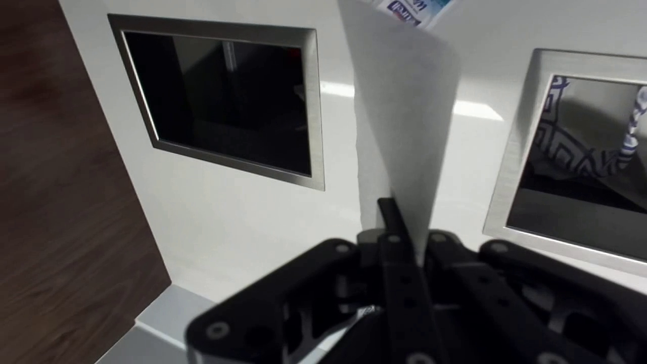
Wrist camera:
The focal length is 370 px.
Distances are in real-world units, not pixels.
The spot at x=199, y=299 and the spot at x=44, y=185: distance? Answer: I get 36.3 centimetres.
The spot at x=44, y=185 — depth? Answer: Estimated at 52.9 centimetres.
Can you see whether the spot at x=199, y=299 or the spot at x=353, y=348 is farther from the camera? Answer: It would be the spot at x=199, y=299.
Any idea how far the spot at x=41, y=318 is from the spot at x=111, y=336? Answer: Approximately 15.2 centimetres.
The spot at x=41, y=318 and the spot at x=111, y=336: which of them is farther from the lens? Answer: That would be the spot at x=111, y=336.
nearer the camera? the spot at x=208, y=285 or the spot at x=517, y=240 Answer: The spot at x=517, y=240 is closer to the camera.
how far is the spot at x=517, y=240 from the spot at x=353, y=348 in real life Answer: Just about 33.3 centimetres.
